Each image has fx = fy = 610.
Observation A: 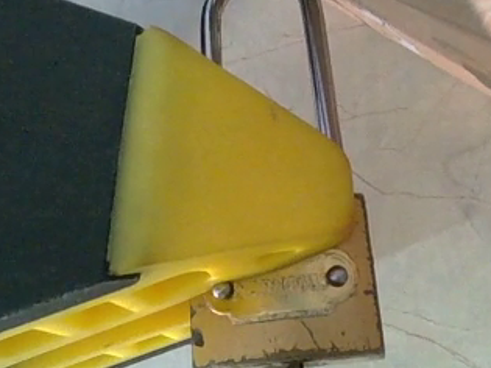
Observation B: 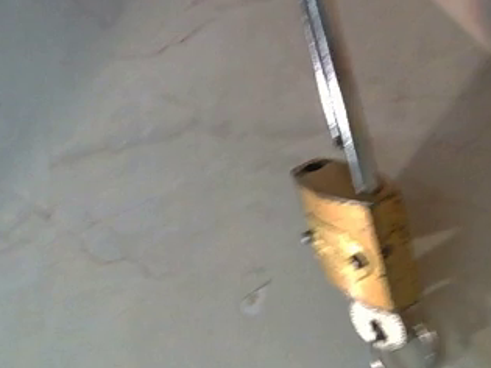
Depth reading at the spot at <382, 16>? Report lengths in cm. 14.7 centimetres
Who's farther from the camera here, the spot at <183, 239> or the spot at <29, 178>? The spot at <29, 178>
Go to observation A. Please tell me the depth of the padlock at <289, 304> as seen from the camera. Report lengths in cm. 9.2 centimetres
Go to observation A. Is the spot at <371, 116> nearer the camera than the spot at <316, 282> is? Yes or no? No
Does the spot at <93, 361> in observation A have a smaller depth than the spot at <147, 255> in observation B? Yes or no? Yes
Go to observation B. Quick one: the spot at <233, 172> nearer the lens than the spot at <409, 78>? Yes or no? No
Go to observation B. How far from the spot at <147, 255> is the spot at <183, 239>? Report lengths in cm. 1.5 centimetres
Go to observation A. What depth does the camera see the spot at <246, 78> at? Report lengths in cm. 20.4 centimetres
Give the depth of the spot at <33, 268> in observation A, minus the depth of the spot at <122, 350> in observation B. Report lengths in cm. -11.3 centimetres
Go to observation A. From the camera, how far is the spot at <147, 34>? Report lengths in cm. 8.3 centimetres
